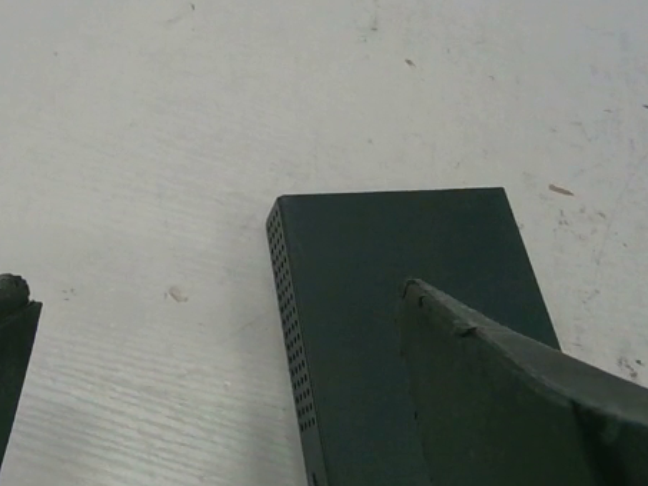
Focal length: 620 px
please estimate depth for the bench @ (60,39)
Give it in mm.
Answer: Looks like 273 mm.
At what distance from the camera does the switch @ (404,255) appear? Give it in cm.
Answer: 24.7 cm from the camera.
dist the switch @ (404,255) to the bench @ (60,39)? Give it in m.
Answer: About 0.186 m.
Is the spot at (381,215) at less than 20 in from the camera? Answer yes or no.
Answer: yes
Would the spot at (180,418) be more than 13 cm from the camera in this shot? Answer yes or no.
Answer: yes
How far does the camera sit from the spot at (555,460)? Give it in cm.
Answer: About 8.1 cm from the camera.
